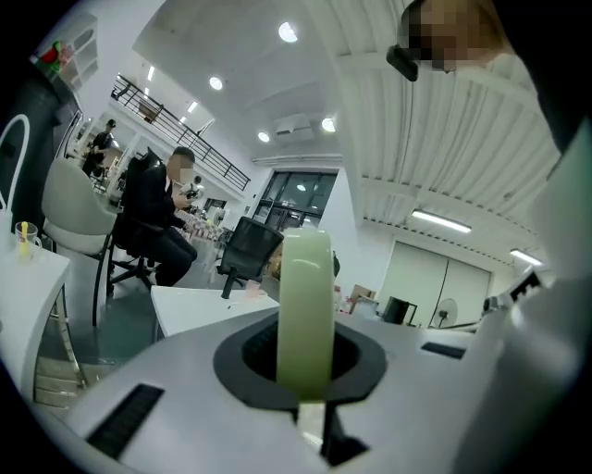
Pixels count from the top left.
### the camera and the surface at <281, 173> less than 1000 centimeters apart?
Yes

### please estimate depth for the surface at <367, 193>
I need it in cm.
About 272 centimeters from the camera.

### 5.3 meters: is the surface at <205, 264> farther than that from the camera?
No

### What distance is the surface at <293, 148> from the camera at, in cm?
Maybe 579 centimeters.

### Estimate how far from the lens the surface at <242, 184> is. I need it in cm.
Around 677 centimeters.

